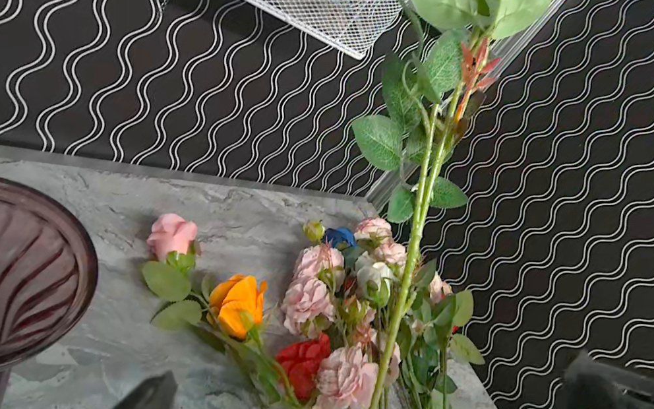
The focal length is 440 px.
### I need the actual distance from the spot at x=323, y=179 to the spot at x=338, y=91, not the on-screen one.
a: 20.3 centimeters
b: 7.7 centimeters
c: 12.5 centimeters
a

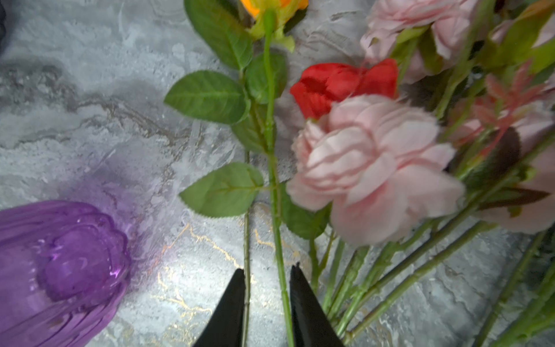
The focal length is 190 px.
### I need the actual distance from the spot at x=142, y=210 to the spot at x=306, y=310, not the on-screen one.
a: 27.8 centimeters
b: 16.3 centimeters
b

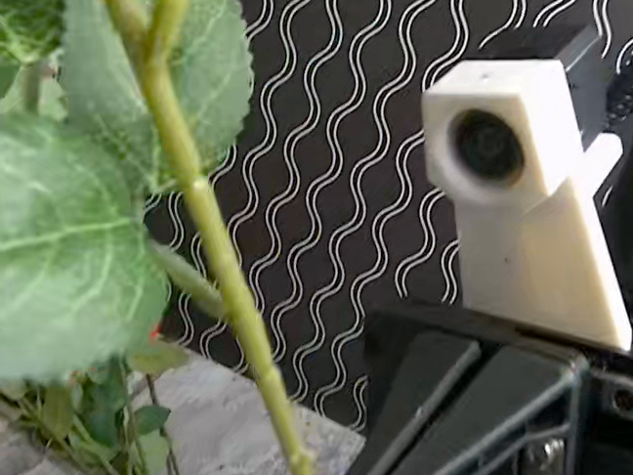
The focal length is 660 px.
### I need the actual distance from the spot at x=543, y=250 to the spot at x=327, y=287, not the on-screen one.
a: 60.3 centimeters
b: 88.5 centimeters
a

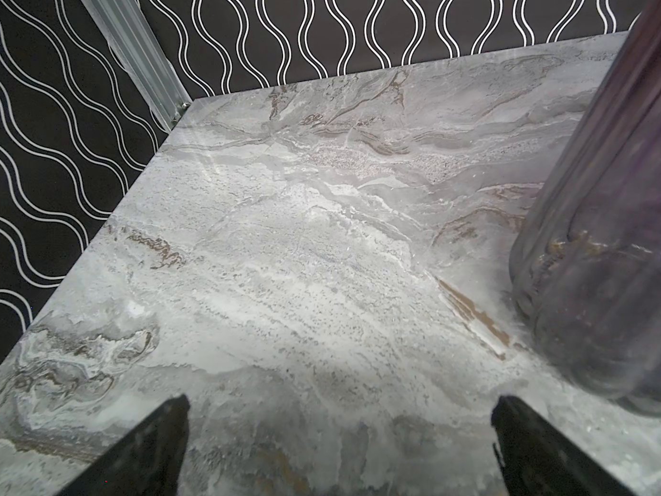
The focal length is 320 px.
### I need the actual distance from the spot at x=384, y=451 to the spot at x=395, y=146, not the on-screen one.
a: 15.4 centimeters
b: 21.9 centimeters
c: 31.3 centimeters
b

